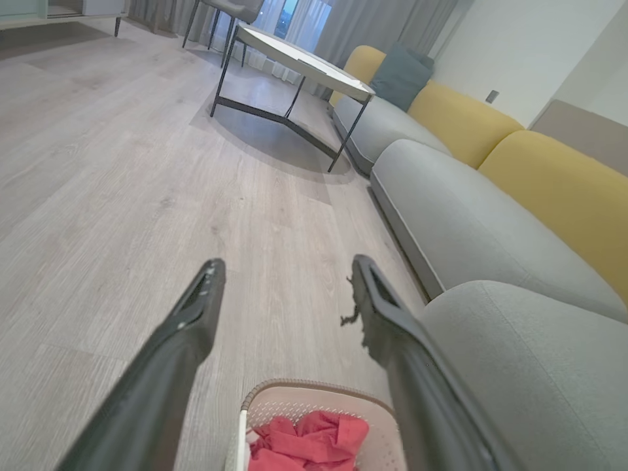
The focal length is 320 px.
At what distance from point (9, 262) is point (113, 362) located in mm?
311

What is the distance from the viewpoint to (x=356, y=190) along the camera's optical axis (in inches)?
69.48

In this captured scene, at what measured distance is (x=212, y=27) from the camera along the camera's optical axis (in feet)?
10.24

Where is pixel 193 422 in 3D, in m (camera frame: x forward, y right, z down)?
(0.532, -0.204, 0.317)

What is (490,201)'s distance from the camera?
4.102ft

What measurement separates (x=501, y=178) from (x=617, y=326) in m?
1.25

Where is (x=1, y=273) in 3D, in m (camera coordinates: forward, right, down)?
(0.570, -0.605, 0.076)

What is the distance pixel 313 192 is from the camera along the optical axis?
4.905 ft

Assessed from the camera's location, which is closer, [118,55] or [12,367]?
[12,367]

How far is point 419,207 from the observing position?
1.33 m

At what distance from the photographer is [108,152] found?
3.357 feet

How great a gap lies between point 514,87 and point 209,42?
283.5 cm

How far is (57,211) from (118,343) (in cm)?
41.1

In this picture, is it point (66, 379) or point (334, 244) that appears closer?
point (66, 379)

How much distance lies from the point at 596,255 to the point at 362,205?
976 mm

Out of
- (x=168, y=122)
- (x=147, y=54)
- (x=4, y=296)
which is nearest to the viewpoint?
(x=4, y=296)

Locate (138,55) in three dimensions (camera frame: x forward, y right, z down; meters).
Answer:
(1.964, -1.149, -1.178)

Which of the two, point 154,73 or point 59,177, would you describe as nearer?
point 59,177

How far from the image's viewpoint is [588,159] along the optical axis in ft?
4.97

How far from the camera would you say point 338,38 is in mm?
3549

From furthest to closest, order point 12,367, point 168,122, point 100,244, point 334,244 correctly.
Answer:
point 168,122, point 334,244, point 100,244, point 12,367

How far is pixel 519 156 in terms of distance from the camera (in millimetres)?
1766

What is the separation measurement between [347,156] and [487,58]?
171.4cm
